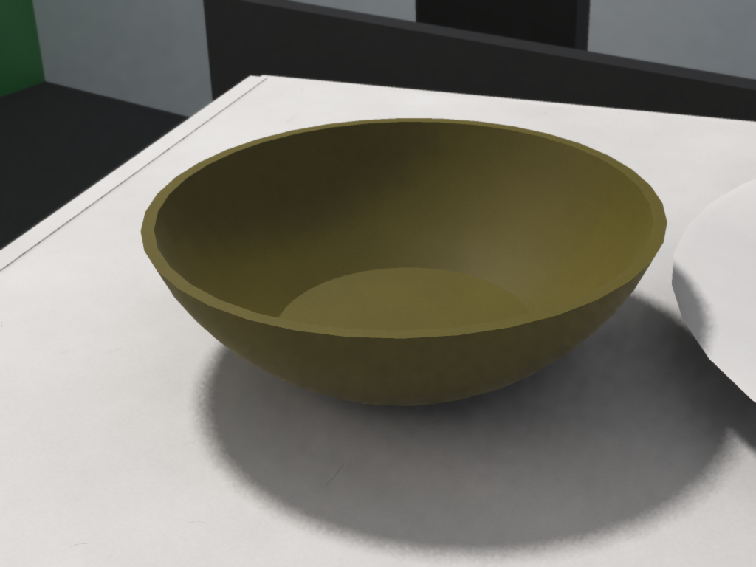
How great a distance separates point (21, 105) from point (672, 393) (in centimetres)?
394.9

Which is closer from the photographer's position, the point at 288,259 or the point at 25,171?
the point at 288,259

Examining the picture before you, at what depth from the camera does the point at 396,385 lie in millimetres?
245

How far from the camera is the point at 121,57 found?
12.871ft

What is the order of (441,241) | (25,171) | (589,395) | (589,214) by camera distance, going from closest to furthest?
(589,395) < (589,214) < (441,241) < (25,171)

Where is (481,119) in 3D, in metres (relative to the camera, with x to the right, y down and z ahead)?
(0.037, -0.058, 0.436)

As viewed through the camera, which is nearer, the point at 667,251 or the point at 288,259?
the point at 288,259

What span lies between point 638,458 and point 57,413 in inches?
5.07

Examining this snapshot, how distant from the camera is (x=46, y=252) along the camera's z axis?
34.9cm

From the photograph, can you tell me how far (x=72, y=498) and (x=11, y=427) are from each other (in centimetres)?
3.3

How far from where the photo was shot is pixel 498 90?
88.9 cm

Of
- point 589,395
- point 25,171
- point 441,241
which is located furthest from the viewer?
point 25,171

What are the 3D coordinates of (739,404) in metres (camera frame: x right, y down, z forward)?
(0.080, 0.027, 0.271)

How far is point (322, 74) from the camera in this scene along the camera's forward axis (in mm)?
983

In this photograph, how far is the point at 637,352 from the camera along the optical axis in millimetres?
292

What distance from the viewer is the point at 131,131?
3740 mm

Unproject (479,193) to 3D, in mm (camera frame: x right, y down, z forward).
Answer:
(27, -24, 329)

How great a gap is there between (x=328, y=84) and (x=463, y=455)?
249 mm

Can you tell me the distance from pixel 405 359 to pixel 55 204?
10.371ft

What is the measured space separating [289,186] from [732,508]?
0.145 m

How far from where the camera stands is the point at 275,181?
0.324 m

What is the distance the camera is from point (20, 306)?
0.321 m
